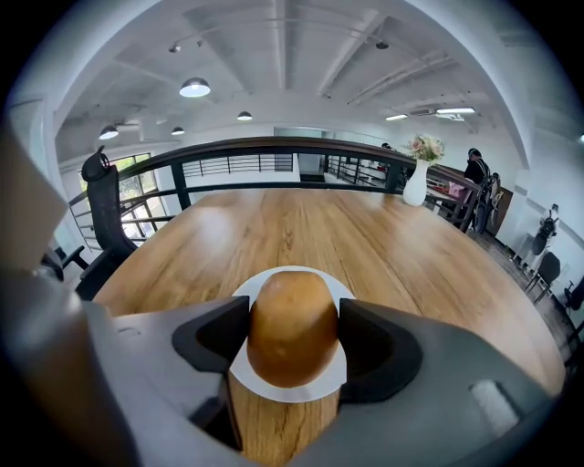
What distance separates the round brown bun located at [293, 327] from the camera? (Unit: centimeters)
About 7.2 centimeters.
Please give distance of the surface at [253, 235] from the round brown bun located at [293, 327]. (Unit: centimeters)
Estimated: 23.3 centimeters.
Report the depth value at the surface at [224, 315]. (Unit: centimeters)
It's about 6.2 centimeters away.
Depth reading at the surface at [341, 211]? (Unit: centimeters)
About 41.0 centimeters.
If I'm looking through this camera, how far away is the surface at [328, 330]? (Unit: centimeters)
The surface at [328, 330] sits about 7.6 centimeters away.
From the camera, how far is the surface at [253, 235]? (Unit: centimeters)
Approximately 28.3 centimeters.
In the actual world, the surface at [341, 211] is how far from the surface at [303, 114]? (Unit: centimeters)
Looks like 605.1 centimeters.
